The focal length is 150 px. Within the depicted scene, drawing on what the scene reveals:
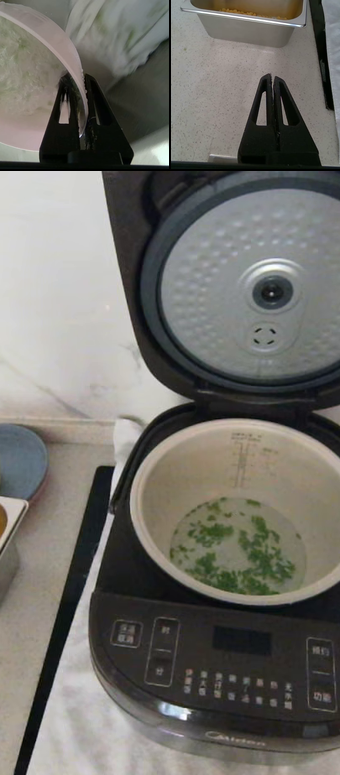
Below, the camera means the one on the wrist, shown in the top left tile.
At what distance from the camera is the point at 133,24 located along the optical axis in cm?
32.8

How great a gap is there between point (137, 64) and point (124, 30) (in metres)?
0.085

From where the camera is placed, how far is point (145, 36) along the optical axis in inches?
13.43

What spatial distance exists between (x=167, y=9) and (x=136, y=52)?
9.5cm

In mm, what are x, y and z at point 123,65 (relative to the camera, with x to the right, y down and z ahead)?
(93, -46, 385)

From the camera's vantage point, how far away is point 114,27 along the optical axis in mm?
338

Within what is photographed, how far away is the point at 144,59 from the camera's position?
370 mm

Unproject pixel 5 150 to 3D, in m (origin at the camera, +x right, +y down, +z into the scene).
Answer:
(-0.219, 0.183, 0.396)

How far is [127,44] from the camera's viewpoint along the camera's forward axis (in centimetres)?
35.5

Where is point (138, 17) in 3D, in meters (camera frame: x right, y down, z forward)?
(0.106, -0.135, 0.320)

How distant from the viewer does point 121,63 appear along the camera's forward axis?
381 millimetres

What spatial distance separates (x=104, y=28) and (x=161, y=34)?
4.53 inches

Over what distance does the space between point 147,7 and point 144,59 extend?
11.0cm

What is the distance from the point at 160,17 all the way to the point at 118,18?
0.079 metres

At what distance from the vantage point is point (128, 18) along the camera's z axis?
0.324 metres

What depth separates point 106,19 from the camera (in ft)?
1.093

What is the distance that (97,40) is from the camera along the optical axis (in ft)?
1.203
